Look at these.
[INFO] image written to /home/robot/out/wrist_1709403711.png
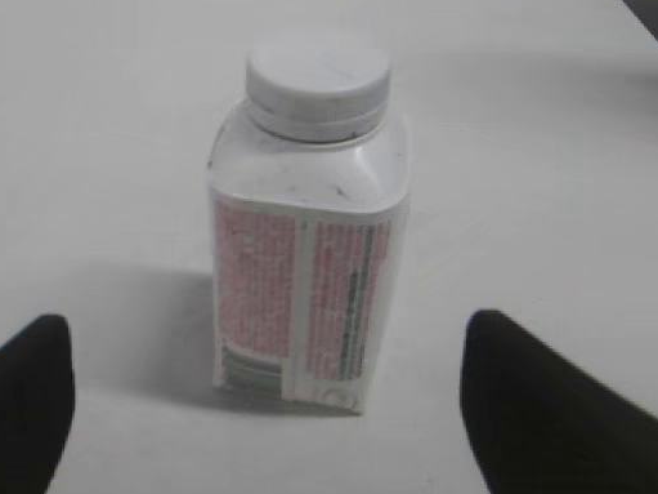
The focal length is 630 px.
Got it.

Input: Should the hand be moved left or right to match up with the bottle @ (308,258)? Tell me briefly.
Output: Confirmed: right.
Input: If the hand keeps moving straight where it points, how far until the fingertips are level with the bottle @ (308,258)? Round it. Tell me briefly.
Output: I'd say 5 cm.
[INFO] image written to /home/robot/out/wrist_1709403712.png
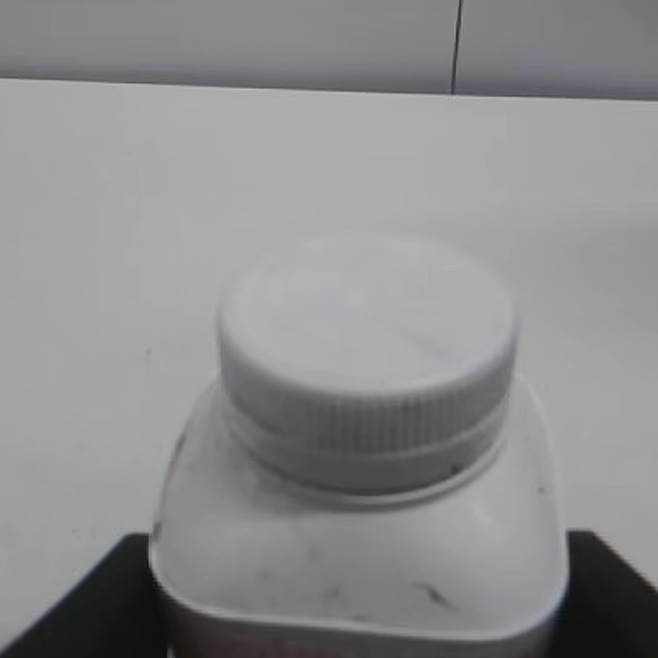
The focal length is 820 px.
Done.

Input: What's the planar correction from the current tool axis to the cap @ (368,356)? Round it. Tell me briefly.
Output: Correction is 0 cm right and 4 cm up.
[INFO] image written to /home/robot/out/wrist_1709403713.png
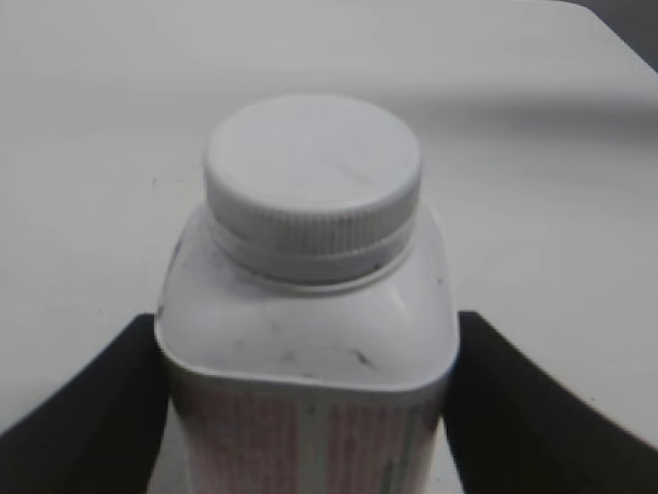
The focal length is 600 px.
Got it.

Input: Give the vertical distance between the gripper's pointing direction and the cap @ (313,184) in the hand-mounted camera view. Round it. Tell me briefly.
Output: Approximately 4 cm up.
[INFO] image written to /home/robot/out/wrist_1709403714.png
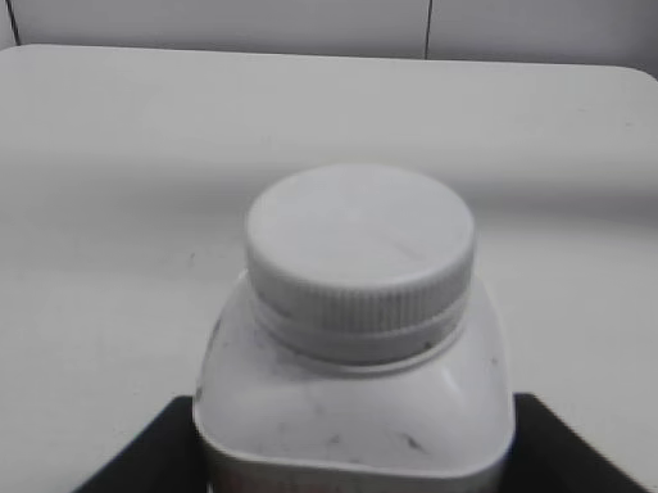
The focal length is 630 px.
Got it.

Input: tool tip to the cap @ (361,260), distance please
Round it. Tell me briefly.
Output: 4 cm in a straight line.
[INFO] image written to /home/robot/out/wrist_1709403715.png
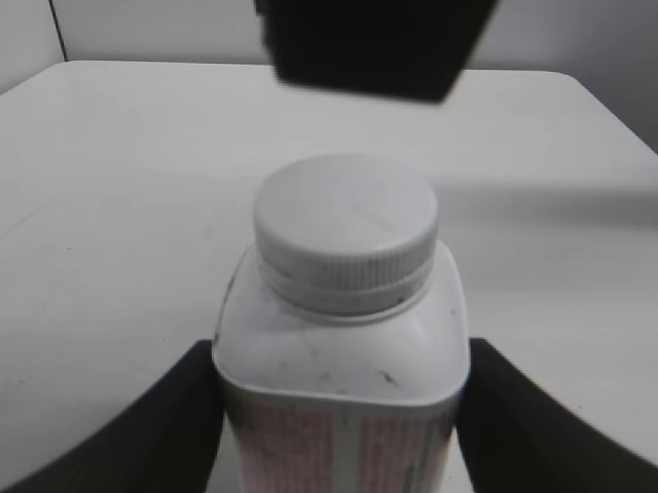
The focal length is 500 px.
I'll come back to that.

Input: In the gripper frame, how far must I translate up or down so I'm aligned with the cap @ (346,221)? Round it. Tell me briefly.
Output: Looks like 4 cm up.
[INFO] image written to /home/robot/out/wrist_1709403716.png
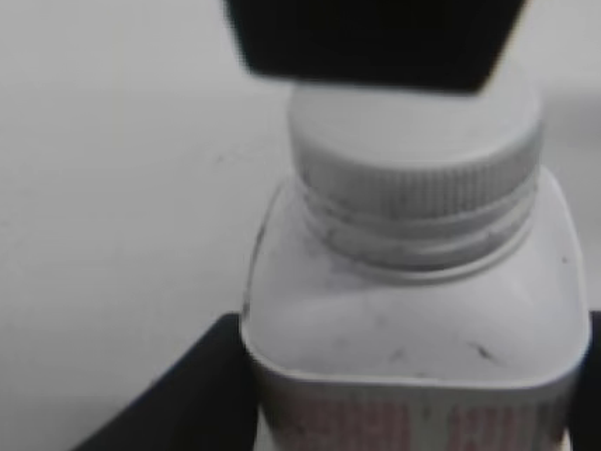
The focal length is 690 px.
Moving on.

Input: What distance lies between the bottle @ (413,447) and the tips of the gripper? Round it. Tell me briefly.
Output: Distance is 2 cm.
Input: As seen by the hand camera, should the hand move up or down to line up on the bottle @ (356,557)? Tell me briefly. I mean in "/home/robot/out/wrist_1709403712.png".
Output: Go up to aim at the bottle @ (356,557).
